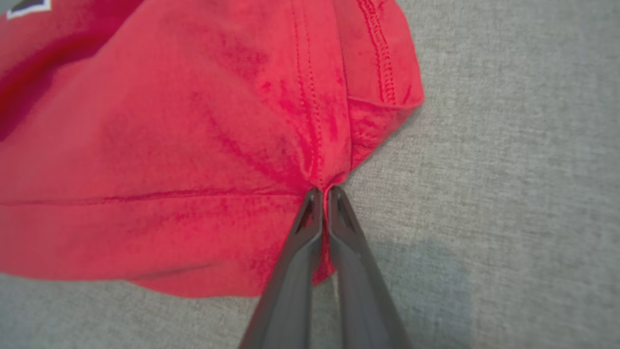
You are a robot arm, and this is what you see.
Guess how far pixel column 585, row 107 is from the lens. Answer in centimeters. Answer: approximately 8.7cm
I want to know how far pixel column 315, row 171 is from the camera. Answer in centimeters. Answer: approximately 9.6cm
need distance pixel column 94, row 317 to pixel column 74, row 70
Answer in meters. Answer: approximately 0.113m
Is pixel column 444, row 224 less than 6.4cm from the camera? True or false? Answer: false
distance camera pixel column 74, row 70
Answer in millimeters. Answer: approximately 116mm
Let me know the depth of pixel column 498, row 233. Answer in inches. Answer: approximately 3.2in
